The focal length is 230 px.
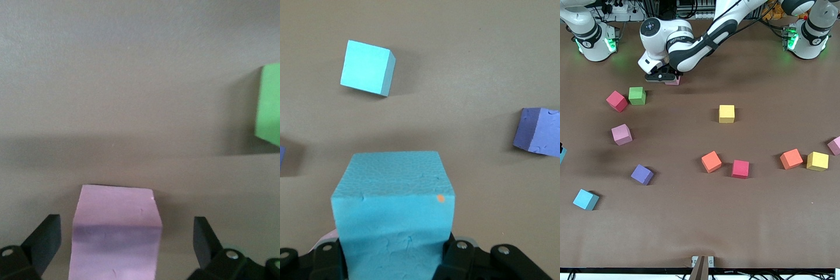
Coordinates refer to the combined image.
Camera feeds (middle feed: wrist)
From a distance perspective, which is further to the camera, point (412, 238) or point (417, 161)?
point (417, 161)

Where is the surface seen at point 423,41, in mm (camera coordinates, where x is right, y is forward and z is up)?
(6, 354, 155)

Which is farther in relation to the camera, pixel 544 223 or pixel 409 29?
pixel 544 223

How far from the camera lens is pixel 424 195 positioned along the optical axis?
10.7 cm

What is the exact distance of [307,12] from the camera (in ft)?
1.179

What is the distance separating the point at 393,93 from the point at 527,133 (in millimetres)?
211

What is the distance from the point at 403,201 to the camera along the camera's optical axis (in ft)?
0.349

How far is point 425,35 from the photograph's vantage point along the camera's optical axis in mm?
353

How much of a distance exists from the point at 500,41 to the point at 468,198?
255 mm

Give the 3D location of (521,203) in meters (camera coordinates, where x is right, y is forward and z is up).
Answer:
(0.167, 0.376, -0.106)

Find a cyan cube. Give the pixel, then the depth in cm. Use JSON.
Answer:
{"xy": [394, 215], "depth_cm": 10.8}

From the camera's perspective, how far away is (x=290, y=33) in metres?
0.365

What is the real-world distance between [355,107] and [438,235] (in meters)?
0.302

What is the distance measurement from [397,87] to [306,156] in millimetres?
199

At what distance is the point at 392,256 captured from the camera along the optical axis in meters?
0.115

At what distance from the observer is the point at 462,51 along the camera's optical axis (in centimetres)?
35.3

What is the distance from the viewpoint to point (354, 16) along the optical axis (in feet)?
1.168
